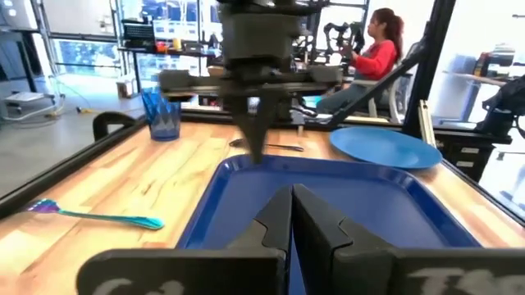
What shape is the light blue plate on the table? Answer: The light blue plate is round.
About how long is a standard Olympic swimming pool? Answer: 50 metres
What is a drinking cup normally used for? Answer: It is normally used for holding a drink.
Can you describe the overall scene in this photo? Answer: A robot gripper is working over a light wooden table that holds tableware and a tray. Behind the table, a person with dark hair is seated among other equipment. The room is bright, with large windows at the back.
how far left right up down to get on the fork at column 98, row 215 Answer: It needs 23.1 centimeters left and 14.3 centimeters down.
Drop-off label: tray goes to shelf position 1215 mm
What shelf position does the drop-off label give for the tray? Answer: The label gives a shelf position of 1215 mm.
